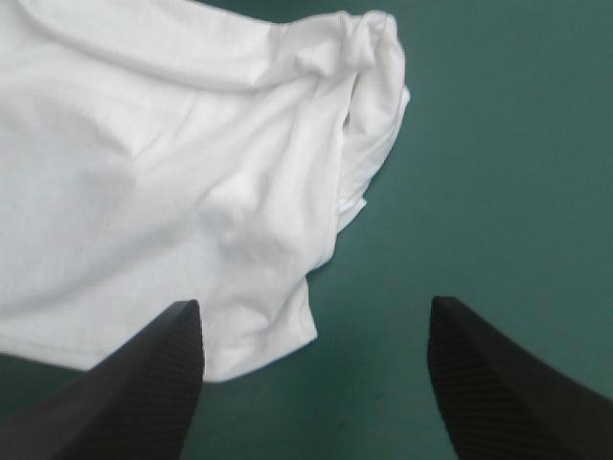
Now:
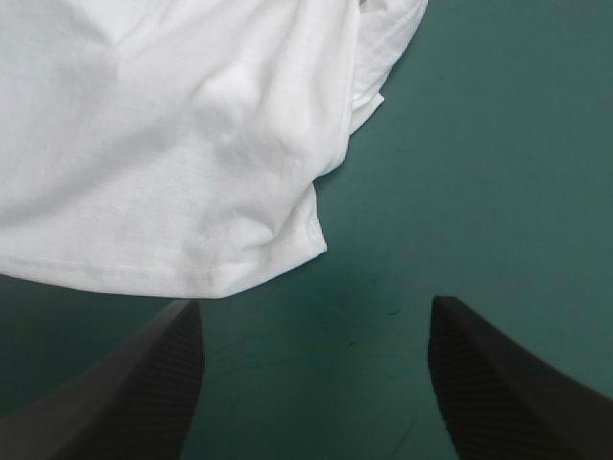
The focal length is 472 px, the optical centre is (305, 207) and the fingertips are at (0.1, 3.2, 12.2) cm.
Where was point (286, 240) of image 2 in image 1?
[280, 327]
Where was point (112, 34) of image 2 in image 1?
[132, 148]
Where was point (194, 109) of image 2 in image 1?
[201, 212]
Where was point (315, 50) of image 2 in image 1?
[306, 164]
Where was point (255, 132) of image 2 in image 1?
[254, 232]
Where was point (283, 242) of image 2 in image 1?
[278, 330]
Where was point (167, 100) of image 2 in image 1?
[178, 204]
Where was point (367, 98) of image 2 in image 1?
[351, 203]
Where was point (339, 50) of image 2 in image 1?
[326, 166]
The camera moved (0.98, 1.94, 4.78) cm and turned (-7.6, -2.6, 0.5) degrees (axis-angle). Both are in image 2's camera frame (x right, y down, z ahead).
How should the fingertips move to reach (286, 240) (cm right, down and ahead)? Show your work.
Same point in image 1: (280, 327)
Lens distortion: small
Corrected for the turn = (280, 327) rotated by (7.6, 2.6, -0.5) degrees = (303, 262)
Disparity in y = 262 - 240 = 22 px
Pixels from centre = 262 - 207 = 55 px
Depth = (focal length * move down - pixels from centre * move ahead) / disparity = (472 * 1.94 - 55 * 4.78) / 22 = (915.68 - 262.9) / 22 = 652.78 / 22 = 29.7 cm
Right of the camera = (x - centre x) * depth / focal length = (286 - 305) * 29.7 / 472 = -1.2 cm
Down from the camera = (y - centre y) * depth / focal length = (240 - 207) * 29.7 / 472 = 2.1 cm
From the fingertips = (right, down, depth) - fingertips = (-1.2, 2.1, 29.7) - (0.1, 3.2, 12.2) = (-1.3, -1.1, 17.5) cm
Would the fingertips close on that exact spot? no
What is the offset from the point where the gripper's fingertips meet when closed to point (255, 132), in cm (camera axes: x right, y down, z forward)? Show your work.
Same point in image 1: (254, 232)
Lens distortion: small
Corrected for the turn = (254, 232) rotated by (7.6, 2.6, -0.5) degrees = (275, 170)
Disparity in y = 170 - 132 = 38 px
Pixels from centre = 170 - 207 = -37 px
Depth = (focal length * move down - pixels from centre * move ahead) / disparity = (472 * 1.94 - (-37) * 4.78) / 38 = (915.68 - (-176.86)) / 38 = 1092.54 / 38 = 28.8 cm
Right of the camera = (x - centre x) * depth / focal length = (255 - 305) * 28.8 / 472 = -3.1 cm
Down from the camera = (y - centre y) * depth / focal length = (132 - 207) * 28.8 / 472 = -4.6 cm
From the fingertips = (right, down, depth) - fingertips = (-3.1, -4.6, 28.8) - (0.1, 3.2, 12.2) = (-3.2, -7.8, 16.6) cm
Would the fingertips close on that exact spot? no
